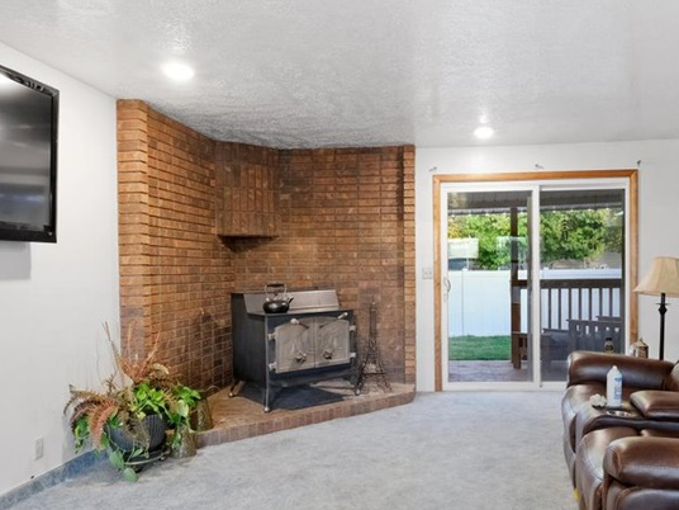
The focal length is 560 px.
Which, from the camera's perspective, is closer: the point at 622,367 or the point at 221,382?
the point at 622,367

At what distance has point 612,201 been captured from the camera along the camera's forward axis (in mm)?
5004

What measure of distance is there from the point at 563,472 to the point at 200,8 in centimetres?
303

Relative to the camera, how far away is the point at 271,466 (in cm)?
349

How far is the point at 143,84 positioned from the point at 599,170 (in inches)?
150

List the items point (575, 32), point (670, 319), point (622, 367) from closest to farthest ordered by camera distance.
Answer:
point (575, 32) → point (622, 367) → point (670, 319)

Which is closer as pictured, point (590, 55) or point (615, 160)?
point (590, 55)

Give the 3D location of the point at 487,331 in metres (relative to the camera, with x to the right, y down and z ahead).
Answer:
(1.46, 0.75, 5.36)

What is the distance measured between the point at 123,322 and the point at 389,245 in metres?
2.42

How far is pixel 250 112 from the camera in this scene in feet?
13.9

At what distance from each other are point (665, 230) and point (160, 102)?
428cm

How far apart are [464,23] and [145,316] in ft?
9.36

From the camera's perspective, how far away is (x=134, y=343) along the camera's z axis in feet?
13.4

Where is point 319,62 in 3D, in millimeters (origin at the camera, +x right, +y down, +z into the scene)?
(-86, -1049, 3170)

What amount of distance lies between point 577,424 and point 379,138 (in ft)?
10.5

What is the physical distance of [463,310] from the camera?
536 centimetres

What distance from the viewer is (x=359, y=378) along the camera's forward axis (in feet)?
16.9

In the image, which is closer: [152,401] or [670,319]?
[152,401]

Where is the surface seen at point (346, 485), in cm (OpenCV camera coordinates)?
(5, 128, 312)

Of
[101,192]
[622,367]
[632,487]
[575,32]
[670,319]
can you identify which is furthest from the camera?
[670,319]

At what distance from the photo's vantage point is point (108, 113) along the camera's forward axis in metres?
4.00

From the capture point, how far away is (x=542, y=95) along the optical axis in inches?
143

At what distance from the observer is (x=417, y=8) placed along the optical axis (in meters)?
2.45
